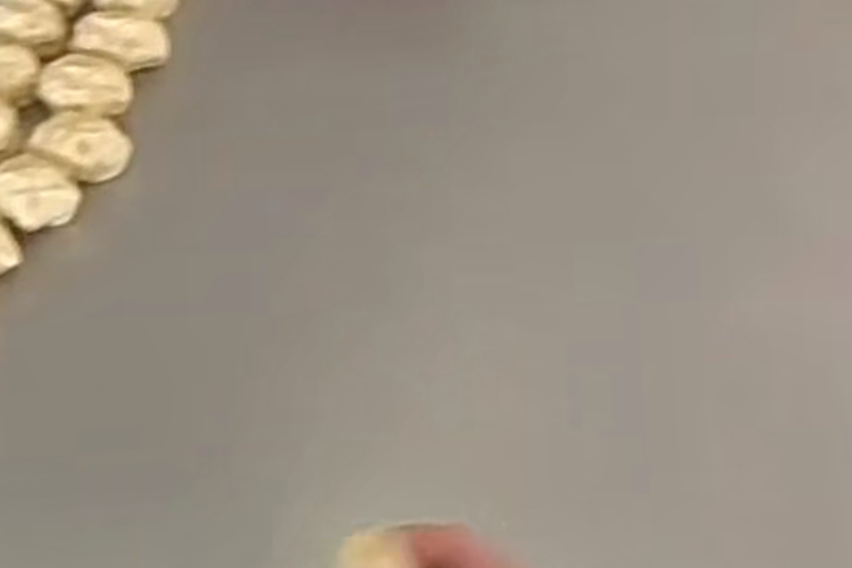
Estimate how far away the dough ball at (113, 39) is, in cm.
77.6
